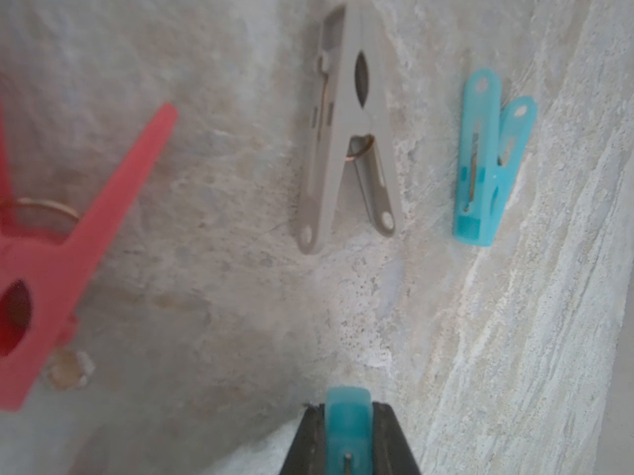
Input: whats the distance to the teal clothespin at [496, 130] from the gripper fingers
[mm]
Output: 100 millimetres
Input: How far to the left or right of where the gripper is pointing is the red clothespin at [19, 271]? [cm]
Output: 5 centimetres left
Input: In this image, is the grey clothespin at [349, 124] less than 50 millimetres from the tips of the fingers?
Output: no
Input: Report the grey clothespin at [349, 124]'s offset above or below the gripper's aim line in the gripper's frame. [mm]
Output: 73 millimetres up
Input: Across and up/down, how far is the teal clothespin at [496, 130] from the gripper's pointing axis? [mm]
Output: 51 millimetres right; 66 millimetres up
